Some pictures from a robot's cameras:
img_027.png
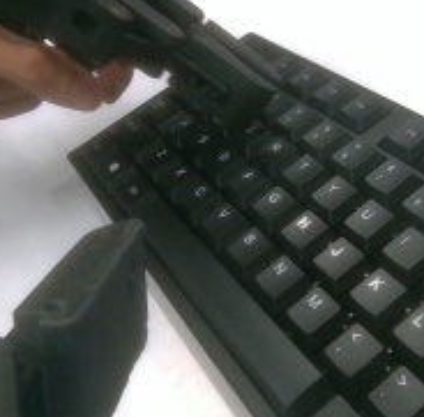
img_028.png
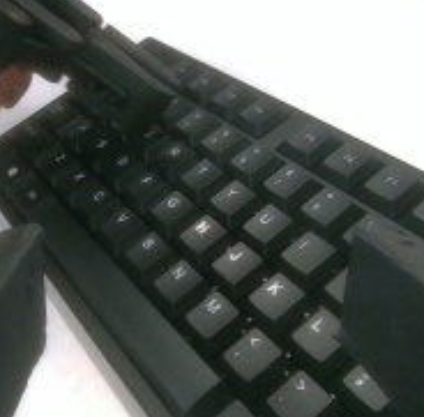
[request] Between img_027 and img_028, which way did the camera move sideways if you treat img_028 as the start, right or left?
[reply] Left
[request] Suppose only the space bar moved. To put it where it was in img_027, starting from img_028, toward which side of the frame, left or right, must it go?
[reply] Right
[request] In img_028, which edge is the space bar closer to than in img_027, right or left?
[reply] Left
